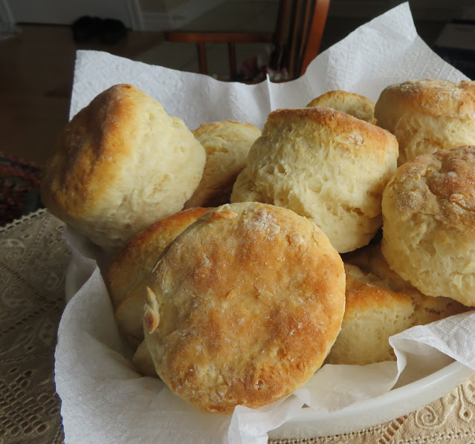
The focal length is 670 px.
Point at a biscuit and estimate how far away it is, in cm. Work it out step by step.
Position in the image: (243, 306)
Edges: (178, 393), (308, 221)
Apparent size = √((308 - 178)² + (393 - 221)²) = 216 px
Physical size ≈ 6.7 cm
Depth = focal length × physical size / apparent size = 670 × 6.7 / 216 = 20.8 cm
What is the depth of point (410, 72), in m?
0.301
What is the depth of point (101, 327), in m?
0.228
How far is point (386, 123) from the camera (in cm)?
25.2
